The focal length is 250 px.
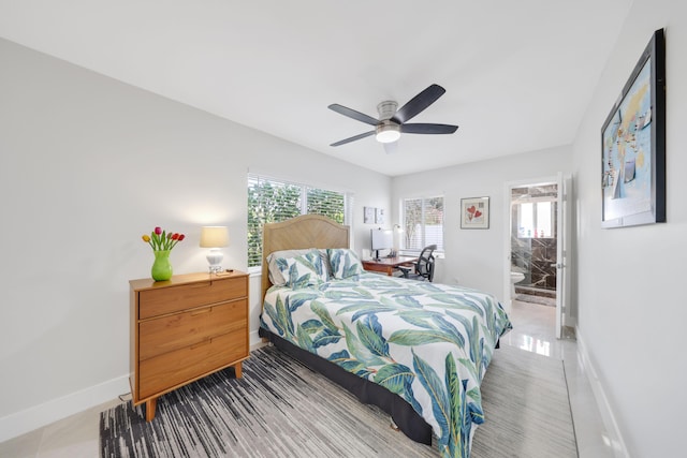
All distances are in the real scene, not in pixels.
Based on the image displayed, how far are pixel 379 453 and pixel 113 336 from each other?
2.25 m

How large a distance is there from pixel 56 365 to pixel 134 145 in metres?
1.78

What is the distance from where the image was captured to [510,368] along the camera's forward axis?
8.13 ft

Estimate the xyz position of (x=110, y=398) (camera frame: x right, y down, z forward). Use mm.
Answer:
(-1884, 1368, 2021)

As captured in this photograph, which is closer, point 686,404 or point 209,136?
point 686,404

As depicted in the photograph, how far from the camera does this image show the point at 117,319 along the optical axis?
209 centimetres

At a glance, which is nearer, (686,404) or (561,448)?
(686,404)

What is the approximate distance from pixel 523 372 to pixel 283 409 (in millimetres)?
2230

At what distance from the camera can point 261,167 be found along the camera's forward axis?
10.3 ft

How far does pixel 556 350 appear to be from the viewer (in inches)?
112

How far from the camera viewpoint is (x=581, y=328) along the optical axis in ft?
9.21

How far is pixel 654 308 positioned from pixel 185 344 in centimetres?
280

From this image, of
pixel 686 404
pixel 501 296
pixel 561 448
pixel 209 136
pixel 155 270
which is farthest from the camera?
pixel 501 296

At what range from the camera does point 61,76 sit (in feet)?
6.16

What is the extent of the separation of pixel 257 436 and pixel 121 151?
2456 mm

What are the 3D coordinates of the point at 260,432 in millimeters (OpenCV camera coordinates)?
(-562, 1377, 1691)

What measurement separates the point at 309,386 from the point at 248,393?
51 cm

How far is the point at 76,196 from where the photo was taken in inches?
75.5

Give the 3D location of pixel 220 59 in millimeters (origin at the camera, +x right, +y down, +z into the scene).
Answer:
(-907, -1251, 1849)

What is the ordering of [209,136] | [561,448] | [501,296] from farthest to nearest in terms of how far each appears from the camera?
1. [501,296]
2. [209,136]
3. [561,448]

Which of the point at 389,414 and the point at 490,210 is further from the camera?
the point at 490,210

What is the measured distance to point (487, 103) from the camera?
2410 mm

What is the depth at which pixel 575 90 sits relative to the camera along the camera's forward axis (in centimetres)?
221
